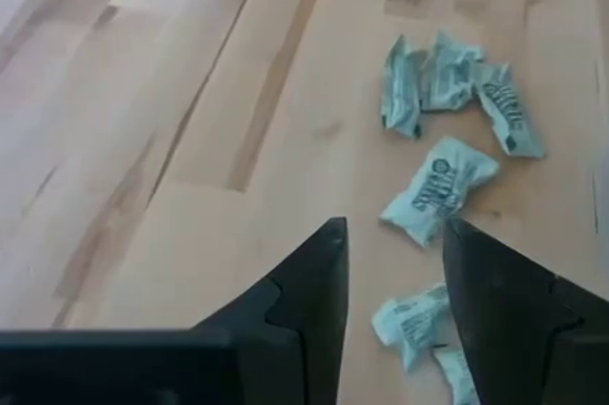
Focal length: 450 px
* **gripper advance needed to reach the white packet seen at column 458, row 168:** 10.4 cm
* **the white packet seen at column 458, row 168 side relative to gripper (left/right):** Right
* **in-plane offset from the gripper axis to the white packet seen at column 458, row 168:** 3.8 cm right and 2.2 cm down
